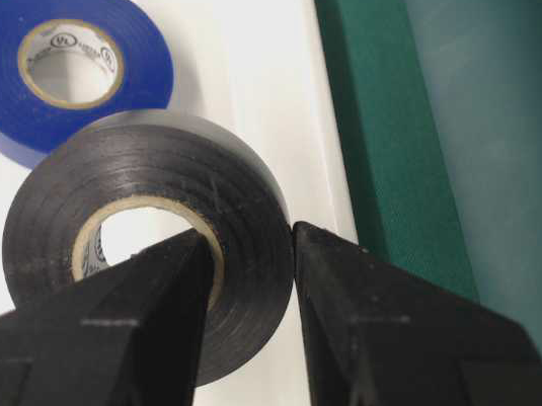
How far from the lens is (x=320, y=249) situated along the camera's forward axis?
0.13 metres

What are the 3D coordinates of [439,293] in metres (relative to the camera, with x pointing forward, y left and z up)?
(0.104, -0.026, -0.014)

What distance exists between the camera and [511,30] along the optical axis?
0.27 m

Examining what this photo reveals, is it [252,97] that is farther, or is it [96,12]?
[252,97]

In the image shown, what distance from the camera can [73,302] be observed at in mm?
99

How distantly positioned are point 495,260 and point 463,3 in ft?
0.37

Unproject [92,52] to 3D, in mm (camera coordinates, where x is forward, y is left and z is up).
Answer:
(254, 69, 58)

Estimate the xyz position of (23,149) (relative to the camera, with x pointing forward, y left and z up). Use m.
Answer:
(0.225, 0.085, 0.018)

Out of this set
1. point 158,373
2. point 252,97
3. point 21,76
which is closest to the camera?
point 158,373

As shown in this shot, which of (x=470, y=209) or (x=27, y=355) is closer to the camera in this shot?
(x=27, y=355)

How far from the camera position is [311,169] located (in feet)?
0.81

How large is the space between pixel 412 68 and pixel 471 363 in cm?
25.8

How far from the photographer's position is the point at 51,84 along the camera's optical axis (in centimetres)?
25.1

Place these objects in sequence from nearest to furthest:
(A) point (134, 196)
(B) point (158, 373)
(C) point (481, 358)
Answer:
(C) point (481, 358)
(B) point (158, 373)
(A) point (134, 196)

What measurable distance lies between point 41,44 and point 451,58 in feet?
0.57

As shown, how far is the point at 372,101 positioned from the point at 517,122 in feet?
0.22

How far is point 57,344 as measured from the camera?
85 millimetres

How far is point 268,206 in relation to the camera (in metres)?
0.14

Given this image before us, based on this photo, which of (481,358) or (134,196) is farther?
(134,196)

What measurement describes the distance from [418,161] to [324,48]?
0.07 m

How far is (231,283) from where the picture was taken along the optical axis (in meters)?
0.15

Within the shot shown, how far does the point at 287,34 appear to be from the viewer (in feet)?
0.86

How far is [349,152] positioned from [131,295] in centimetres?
20.0
